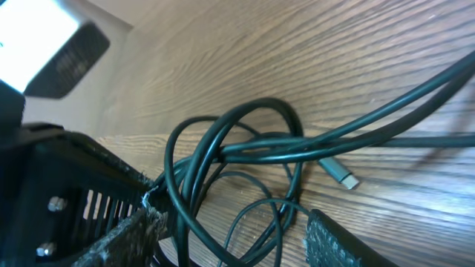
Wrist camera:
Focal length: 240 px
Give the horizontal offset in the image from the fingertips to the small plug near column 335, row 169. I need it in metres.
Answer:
right: 0.067 m
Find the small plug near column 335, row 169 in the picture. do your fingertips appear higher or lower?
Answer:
lower
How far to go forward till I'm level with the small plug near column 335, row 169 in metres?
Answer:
0.065 m
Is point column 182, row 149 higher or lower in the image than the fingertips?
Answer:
higher
